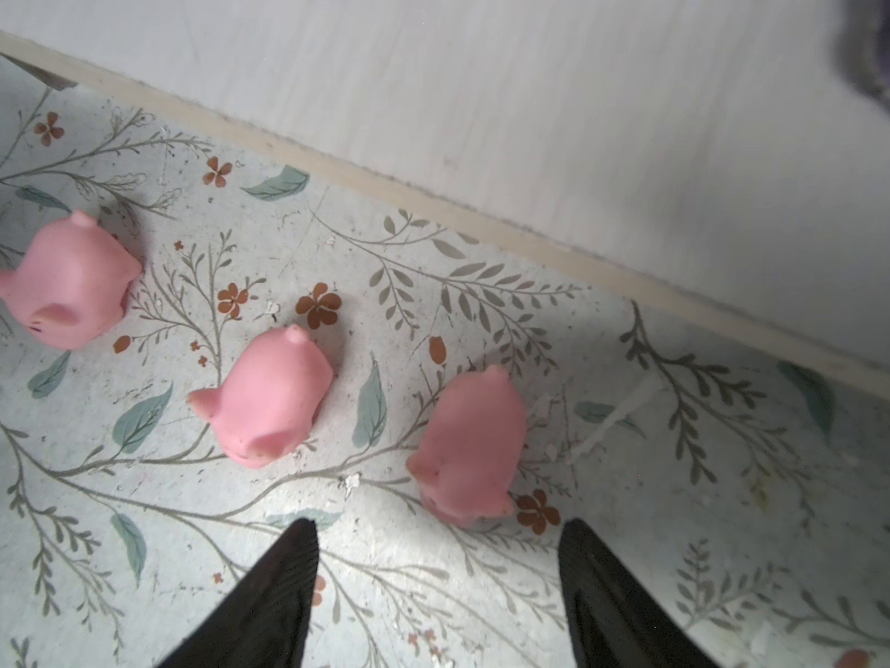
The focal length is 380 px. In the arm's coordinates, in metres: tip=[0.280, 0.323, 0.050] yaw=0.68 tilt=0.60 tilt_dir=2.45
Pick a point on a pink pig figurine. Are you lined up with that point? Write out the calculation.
Pink pig figurine: at (464, 462)
Spot straight below the gripper: (442, 516)
Offset right in the image ≈ 0.006 m
Offset up in the image ≈ 0.014 m
Image right, in the arm's axes = (cos(yaw), sin(yaw)) = (cos(0.68), sin(0.68)) = (0.778, 0.629)
Image up, in the arm's axes = (-sin(yaw), cos(yaw)) = (-0.629, 0.778)
Move = offset right × image right + offset up × image up = 0.006 × (0.778, 0.629) + 0.014 × (-0.629, 0.778) = (-0.004, 0.015) m
New position = tip + move = (0.280, 0.323) + (-0.004, 0.015) = (0.276, 0.338) m
Distance to move = √((-0.004)² + 0.015²) = 0.016 m
Lined up (within 0.02 m)? 0.016 < 0.02, so yes
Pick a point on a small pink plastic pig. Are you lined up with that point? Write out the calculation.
Small pink plastic pig: at (64, 290)
Spot straight below the gripper: (442, 516)
Offset right in the image ≈ -0.132 m
Offset up in the image ≈ 0.066 m
Image right, in the arm's axes = (cos(yaw), sin(yaw)) = (cos(0.68), sin(0.68)) = (0.778, 0.629)
Image up, in the arm's axes = (-sin(yaw), cos(yaw)) = (-0.629, 0.778)
Move = offset right × image right + offset up × image up = -0.132 × (0.778, 0.629) + 0.066 × (-0.629, 0.778) = (-0.144, -0.032) m
New position = tip + move = (0.280, 0.323) + (-0.144, -0.032) = (0.136, 0.291) m
Distance to move = √((-0.144)² + (-0.032)²) = 0.148 m
Lined up (within 0.02 m)? 0.148 ≥ 0.02, so no
